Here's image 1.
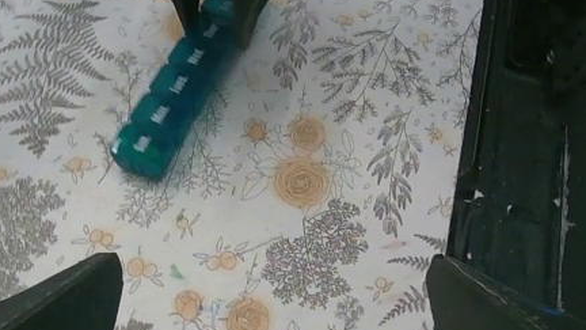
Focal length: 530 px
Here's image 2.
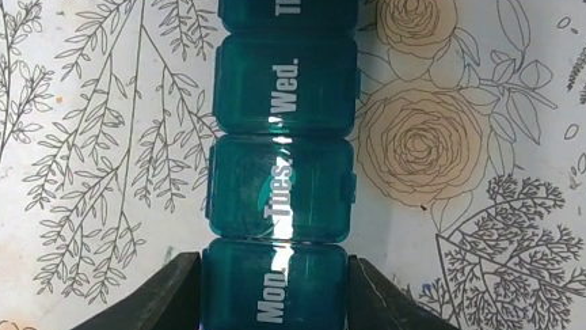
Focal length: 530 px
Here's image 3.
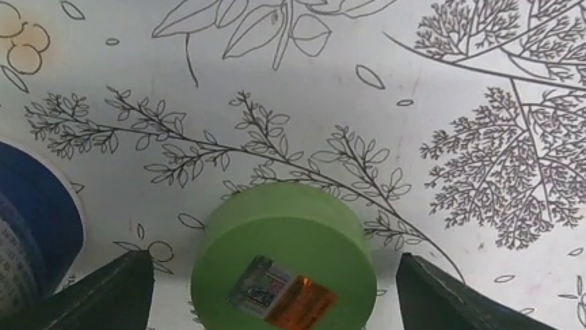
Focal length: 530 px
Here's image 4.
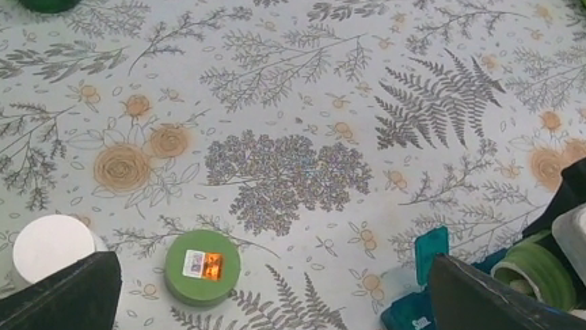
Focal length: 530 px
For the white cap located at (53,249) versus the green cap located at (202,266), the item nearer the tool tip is the white cap.
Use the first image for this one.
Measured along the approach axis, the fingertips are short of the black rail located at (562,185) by seventeen centimetres.
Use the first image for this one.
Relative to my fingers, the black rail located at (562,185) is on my right.
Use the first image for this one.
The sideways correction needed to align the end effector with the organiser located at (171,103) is eight centimetres left.
